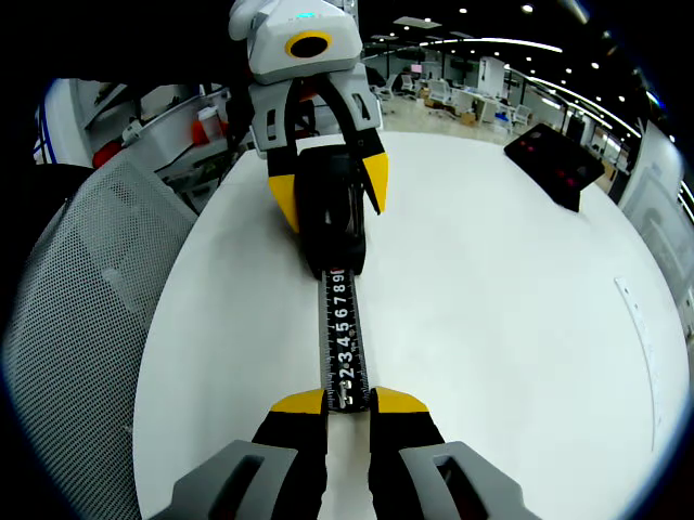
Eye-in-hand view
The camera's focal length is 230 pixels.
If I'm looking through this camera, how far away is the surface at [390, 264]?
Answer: ~0.184 m
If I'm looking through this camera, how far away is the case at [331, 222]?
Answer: ~0.153 m
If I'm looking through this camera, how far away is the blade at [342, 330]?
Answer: ~0.139 m
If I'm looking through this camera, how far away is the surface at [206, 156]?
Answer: ~0.892 m
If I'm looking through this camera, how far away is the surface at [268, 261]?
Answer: ~0.192 m
